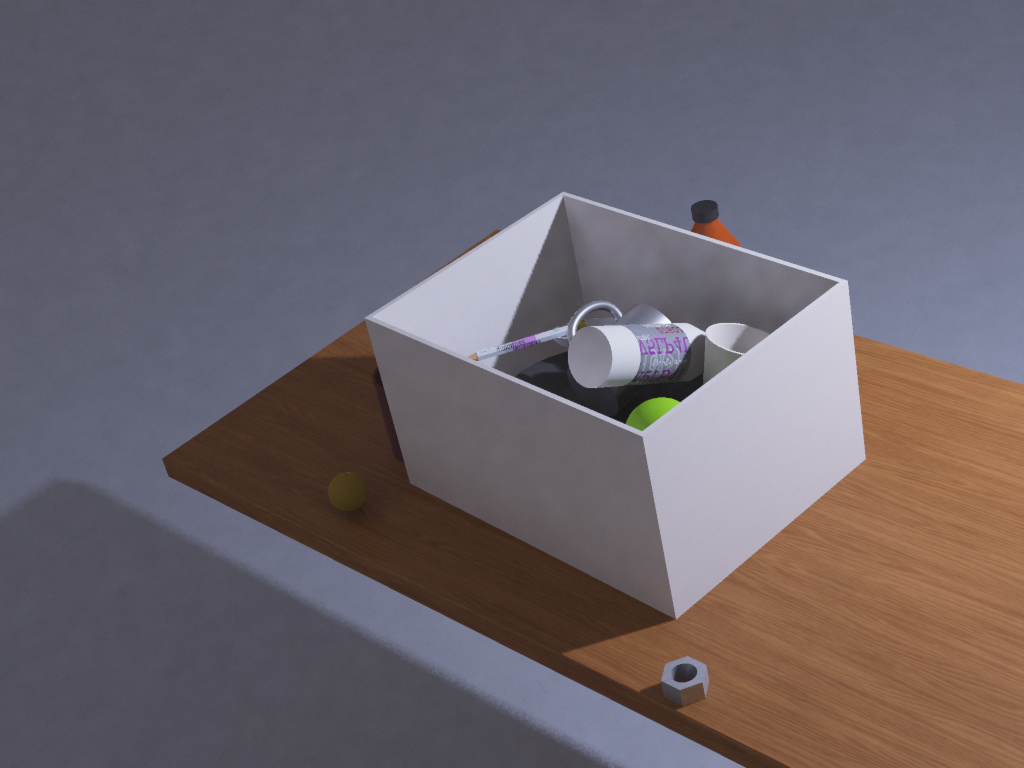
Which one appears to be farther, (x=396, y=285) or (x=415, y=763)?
(x=396, y=285)

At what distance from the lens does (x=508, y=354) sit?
203.8 centimetres

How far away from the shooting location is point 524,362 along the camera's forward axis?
81.12 inches

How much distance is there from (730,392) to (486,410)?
0.840 ft

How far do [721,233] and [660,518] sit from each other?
1.518 feet

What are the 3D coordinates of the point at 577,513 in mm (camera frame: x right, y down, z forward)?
(64, 127, 1763)

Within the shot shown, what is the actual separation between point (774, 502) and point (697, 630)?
6.42 inches

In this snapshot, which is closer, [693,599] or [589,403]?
[693,599]

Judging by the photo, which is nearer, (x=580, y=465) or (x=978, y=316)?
(x=580, y=465)

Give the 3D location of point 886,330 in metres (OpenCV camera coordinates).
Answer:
(0.672, -0.096, 3.213)

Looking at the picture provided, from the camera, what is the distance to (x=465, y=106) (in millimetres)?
4355

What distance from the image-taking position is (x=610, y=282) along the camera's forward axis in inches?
80.40

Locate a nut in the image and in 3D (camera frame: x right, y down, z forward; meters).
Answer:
(688, 688), at (0.160, 0.276, 1.621)

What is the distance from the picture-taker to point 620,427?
162.8cm

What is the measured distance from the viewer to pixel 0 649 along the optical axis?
115.50 inches

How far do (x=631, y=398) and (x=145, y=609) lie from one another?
1365 millimetres

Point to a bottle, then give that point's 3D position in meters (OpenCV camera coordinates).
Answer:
[636,354], at (0.121, -0.029, 1.737)

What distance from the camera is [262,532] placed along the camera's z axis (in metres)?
3.064

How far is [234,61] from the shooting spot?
192.34 inches
